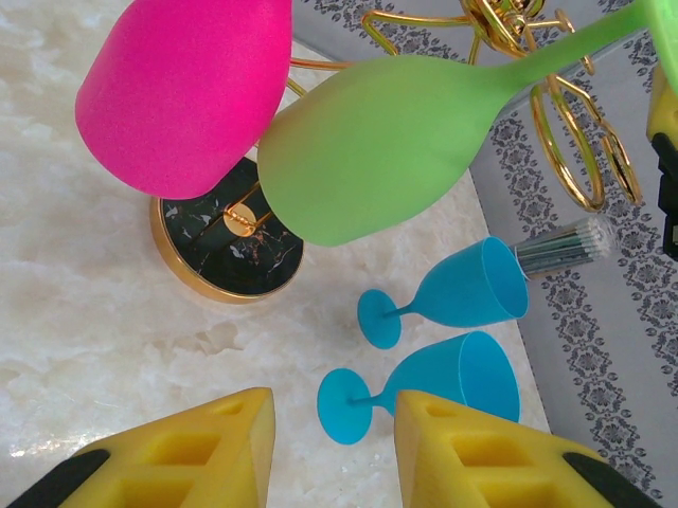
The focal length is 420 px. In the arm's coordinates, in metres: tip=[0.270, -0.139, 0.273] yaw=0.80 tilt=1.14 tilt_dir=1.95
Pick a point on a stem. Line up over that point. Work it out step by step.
Stem: at (531, 69)
Spot straight below the gripper: (61, 462)
Offset right in the image ≈ 0.044 m
Offset up in the image ≈ 0.110 m
Image right, in the arm's axes = (cos(yaw), sin(yaw)) = (cos(0.80), sin(0.80)) = (0.697, 0.717)
Image up, in the arm's axes = (-sin(yaw), cos(yaw)) = (-0.717, 0.697)
Move = offset right × image right + offset up × image up = 0.044 × (0.697, 0.717) + 0.110 × (-0.717, 0.697) = (-0.048, 0.108) m
New position = tip + move = (0.270, -0.139) + (-0.048, 0.108) = (0.222, -0.031) m
Distance to move = √((-0.048)² + 0.108²) = 0.118 m
Lined up already (within 0.02 m)? 0.118 ≥ 0.02, so no
